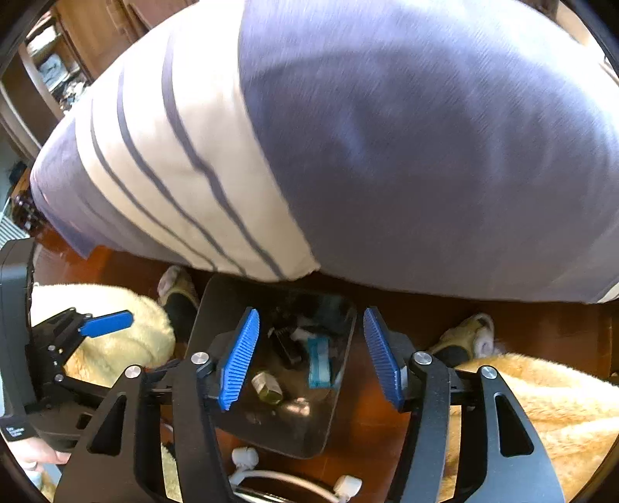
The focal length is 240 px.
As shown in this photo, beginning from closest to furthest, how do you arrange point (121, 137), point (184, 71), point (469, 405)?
point (469, 405) → point (184, 71) → point (121, 137)

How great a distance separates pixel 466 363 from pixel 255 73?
399 mm

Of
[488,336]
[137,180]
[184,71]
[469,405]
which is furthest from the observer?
[488,336]

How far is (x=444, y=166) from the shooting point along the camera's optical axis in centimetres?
8.5

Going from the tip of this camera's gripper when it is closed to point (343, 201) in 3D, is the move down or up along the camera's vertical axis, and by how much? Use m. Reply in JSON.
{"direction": "up", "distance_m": 0.065}

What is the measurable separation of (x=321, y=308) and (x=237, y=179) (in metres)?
0.19

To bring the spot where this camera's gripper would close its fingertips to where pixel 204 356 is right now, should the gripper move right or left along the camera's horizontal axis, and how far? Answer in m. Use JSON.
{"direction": "left", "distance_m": 0.039}

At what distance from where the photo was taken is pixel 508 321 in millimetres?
374

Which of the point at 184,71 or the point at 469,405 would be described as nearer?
the point at 469,405

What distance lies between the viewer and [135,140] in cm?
11.2

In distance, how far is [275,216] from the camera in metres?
0.16

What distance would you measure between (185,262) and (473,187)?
0.34 m

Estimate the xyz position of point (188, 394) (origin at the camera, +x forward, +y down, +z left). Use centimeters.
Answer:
(5.6, 4.2, 3.6)

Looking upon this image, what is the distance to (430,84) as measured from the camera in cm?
6.3

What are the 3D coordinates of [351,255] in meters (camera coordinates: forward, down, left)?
(0.191, 0.001, -0.035)

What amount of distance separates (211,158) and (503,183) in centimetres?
15.1

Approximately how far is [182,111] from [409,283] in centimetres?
22.4

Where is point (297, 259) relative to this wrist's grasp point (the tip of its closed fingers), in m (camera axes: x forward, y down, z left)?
(0.093, -0.032, 0.012)

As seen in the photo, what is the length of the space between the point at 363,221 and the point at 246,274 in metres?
0.18

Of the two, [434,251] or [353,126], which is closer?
[353,126]

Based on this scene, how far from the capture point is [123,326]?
0.563 ft

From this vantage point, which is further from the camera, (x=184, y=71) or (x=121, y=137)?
(x=121, y=137)

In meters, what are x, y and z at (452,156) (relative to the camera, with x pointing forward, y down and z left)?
(0.080, -0.041, -0.060)

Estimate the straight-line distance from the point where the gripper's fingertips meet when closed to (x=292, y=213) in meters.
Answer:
0.07

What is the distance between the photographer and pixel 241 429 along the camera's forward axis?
9.06 inches

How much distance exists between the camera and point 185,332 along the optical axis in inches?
17.38

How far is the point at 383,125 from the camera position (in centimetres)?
8.0
